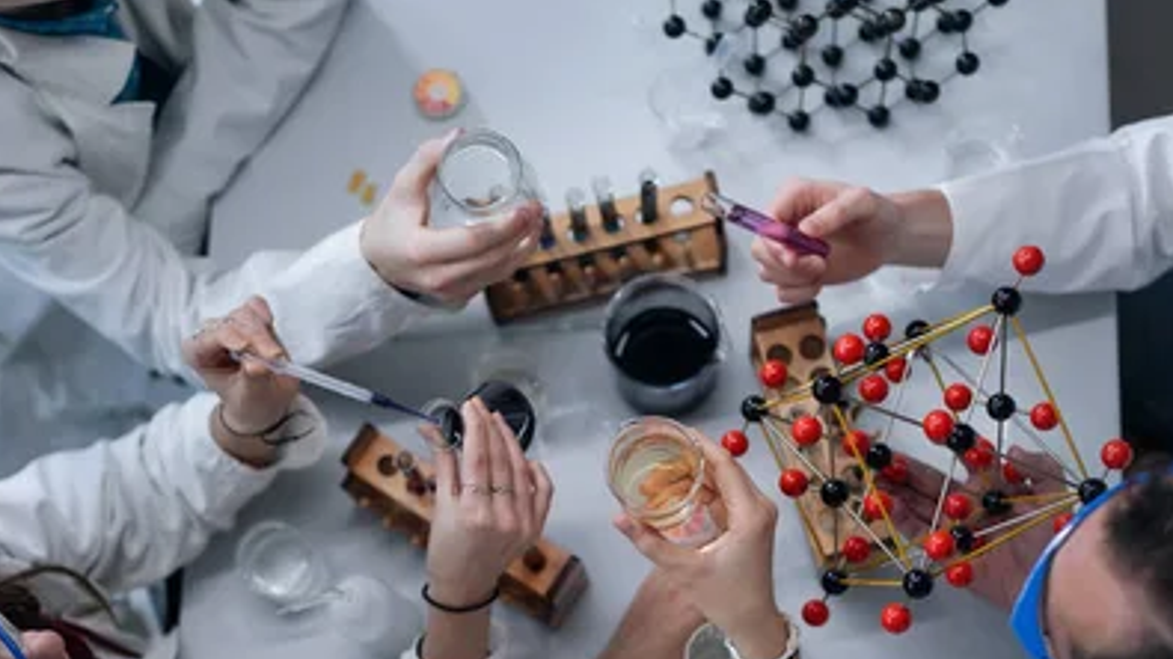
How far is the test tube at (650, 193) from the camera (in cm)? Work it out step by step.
Endpoints: (648, 169), (648, 225)
Actual size ≈ 5.4 cm
Apparent size = 225 - 169 = 56 px
Focal length ≈ 1360 px
Distance from the camera = focal length * actual size / apparent size = 1360 * 5.4 / 56 = 131.1 cm
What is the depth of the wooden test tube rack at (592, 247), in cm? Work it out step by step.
Endpoints: (486, 291), (727, 233)
Actual size ≈ 24.2 cm
Apparent size = sqrt((727 - 486)^2 + (291 - 233)^2) = 248 px
Distance from the camera = focal length * actual size / apparent size = 1360 * 24.2 / 248 = 132.7 cm
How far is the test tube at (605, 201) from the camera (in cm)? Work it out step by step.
Endpoints: (599, 177), (613, 232)
Actual size ≈ 5.5 cm
Apparent size = sqrt((613 - 599)^2 + (232 - 177)^2) = 57 px
Distance from the camera = focal length * actual size / apparent size = 1360 * 5.5 / 57 = 131.2 cm
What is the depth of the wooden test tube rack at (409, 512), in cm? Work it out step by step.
Endpoints: (344, 450), (578, 602)
Actual size ≈ 26.5 cm
Apparent size = sqrt((578 - 344)^2 + (602 - 450)^2) = 279 px
Distance from the camera = focal length * actual size / apparent size = 1360 * 26.5 / 279 = 129.2 cm
